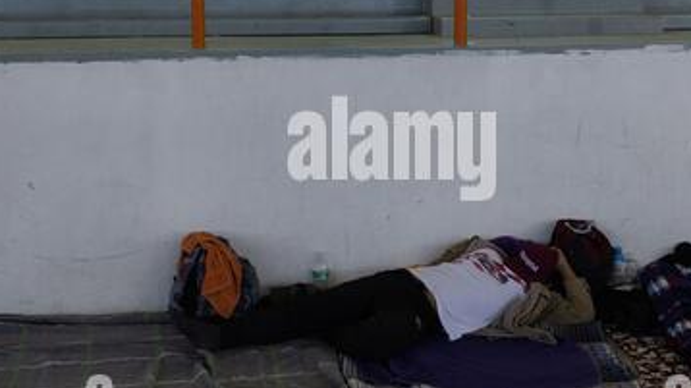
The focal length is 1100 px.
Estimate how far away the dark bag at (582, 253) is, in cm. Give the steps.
Opposite edges: (556, 220), (609, 282)
Actual span ≈ 30.6 cm
Apparent span = √((609 - 556)² + (282 - 220)²) = 82 px
Distance from the camera = focal length · actual span / apparent span = 1100 · 30.6 / 82 = 410.5 cm
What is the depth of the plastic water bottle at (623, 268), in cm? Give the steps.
Opposite edges: (619, 247), (619, 286)
Actual span ≈ 15.3 cm
Apparent span = 286 - 247 = 39 px
Distance from the camera = focal length · actual span / apparent span = 1100 · 15.3 / 39 = 431.5 cm
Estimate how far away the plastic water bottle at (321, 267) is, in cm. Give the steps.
Opposite edges: (321, 252), (321, 287)
Actual span ≈ 13.5 cm
Apparent span = 287 - 252 = 35 px
Distance from the camera = focal length · actual span / apparent span = 1100 · 13.5 / 35 = 424.3 cm
